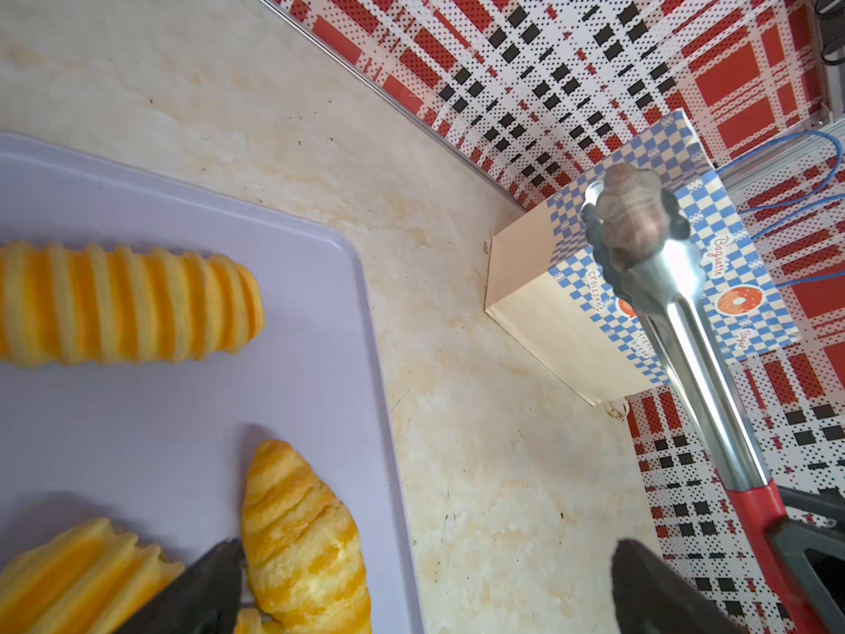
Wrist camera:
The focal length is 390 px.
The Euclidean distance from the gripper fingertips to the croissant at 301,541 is 16.3 centimetres.
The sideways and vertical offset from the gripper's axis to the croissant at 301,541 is 7.1 centimetres to the left and 11.3 centimetres down.
